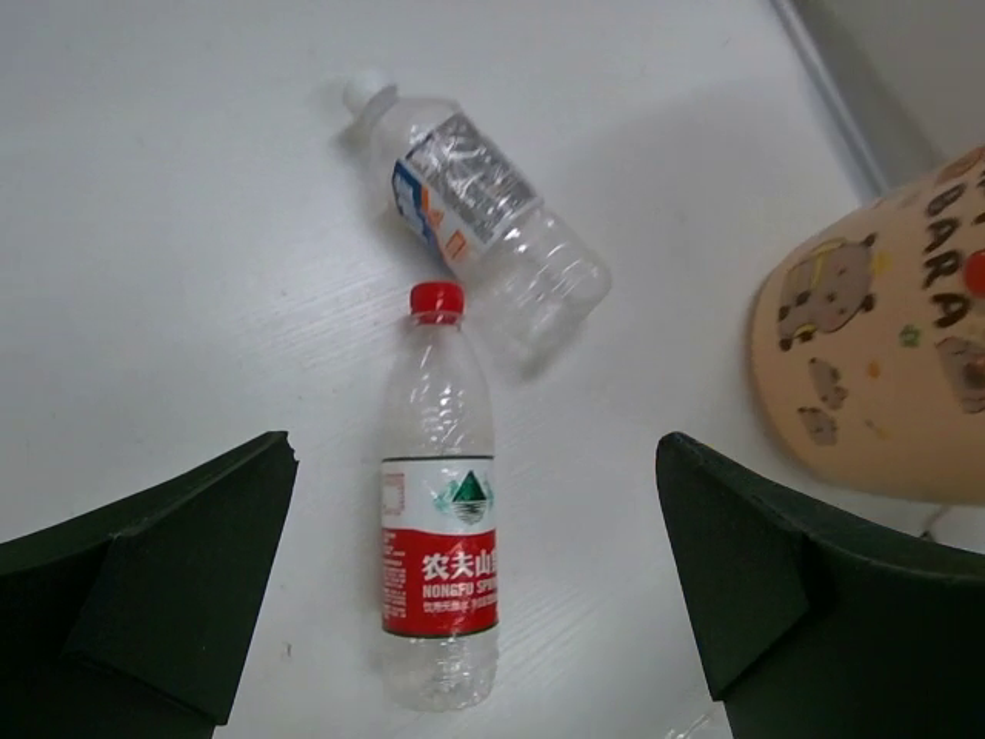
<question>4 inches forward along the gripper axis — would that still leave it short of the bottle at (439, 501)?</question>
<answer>no</answer>
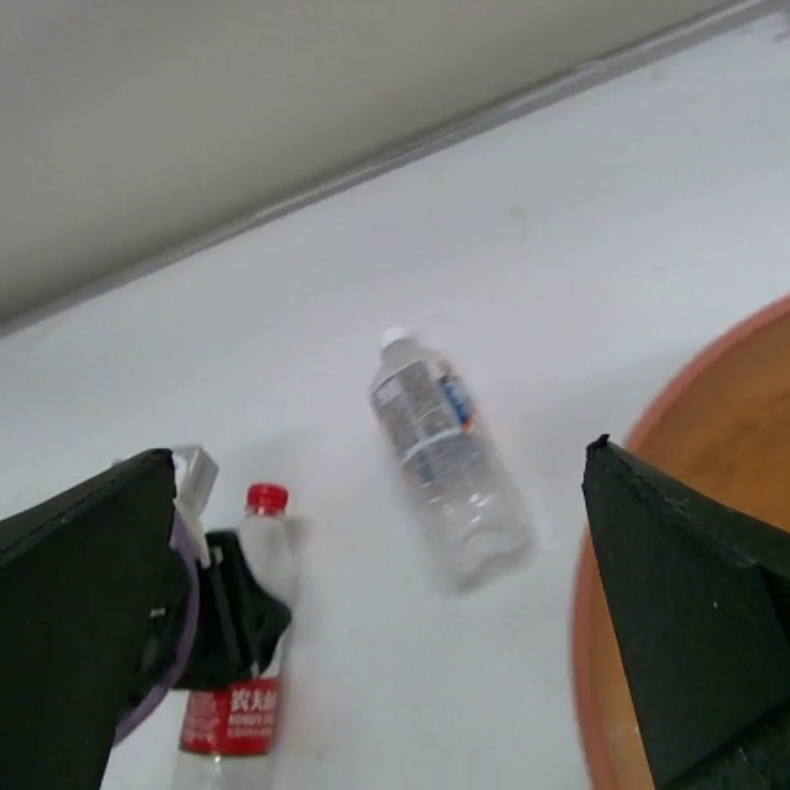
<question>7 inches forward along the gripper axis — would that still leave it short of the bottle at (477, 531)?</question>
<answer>no</answer>
